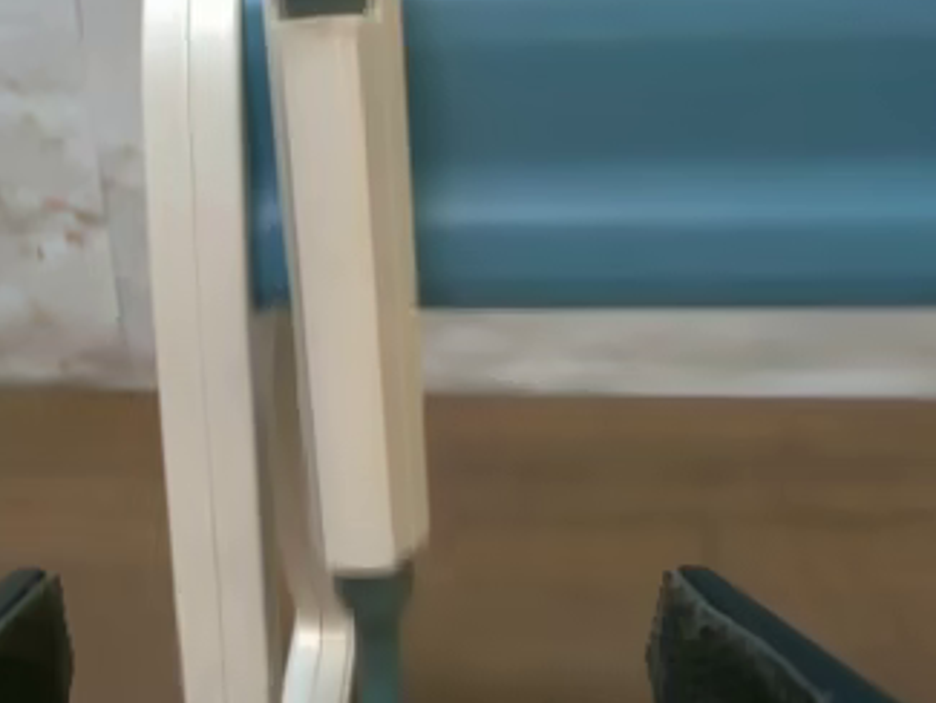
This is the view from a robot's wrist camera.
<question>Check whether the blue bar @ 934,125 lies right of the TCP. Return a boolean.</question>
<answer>True</answer>
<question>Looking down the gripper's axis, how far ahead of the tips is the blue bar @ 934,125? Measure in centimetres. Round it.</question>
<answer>11 centimetres</answer>
